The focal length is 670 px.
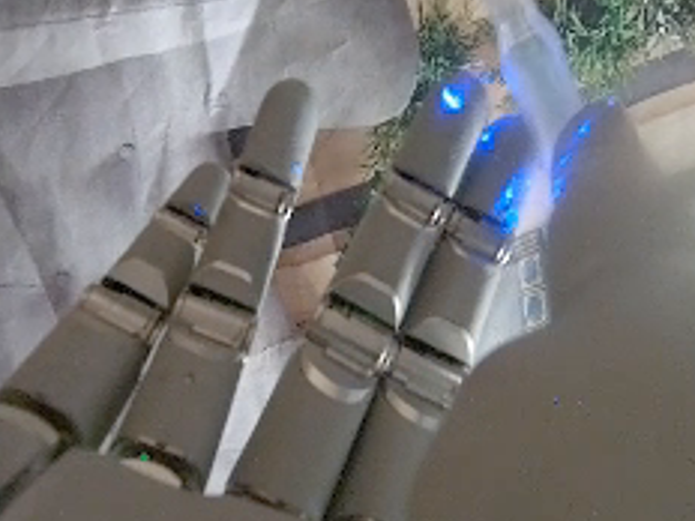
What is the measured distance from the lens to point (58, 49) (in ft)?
1.552

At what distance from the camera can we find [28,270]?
495 millimetres

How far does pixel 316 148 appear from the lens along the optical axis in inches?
22.17

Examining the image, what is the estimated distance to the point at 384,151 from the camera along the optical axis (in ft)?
1.848

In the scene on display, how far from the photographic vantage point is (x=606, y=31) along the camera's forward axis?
0.631 m

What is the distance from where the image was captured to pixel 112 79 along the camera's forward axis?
19.36 inches

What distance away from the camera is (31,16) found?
18.24 inches

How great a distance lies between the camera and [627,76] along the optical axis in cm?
65.0

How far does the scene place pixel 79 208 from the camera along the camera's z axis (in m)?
0.499
